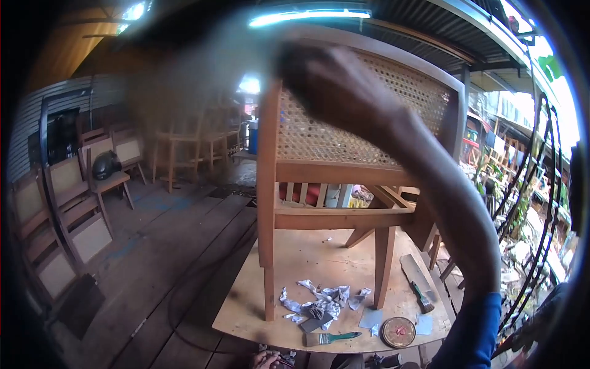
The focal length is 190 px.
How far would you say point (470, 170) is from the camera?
3009 mm

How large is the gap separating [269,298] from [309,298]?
20.8cm

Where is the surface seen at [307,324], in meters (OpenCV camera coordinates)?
(0.042, 0.502, 0.567)

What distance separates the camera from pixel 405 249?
3.268 ft

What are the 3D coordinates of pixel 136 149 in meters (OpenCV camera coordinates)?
(-2.288, -0.562, 1.947)

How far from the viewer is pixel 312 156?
0.383 meters

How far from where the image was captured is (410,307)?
602mm

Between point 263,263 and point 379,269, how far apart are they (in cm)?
51.7

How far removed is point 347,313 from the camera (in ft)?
2.019

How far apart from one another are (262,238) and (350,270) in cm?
67.9

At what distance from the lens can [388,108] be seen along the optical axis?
0.475 ft

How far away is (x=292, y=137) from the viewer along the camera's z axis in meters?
0.358

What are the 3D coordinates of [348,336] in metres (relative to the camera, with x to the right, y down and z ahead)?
(0.194, 0.539, 0.511)

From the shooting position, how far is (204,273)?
1069 mm

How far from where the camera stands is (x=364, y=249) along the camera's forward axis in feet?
3.339

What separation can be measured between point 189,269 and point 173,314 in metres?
0.359

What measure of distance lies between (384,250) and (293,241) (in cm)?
53.9
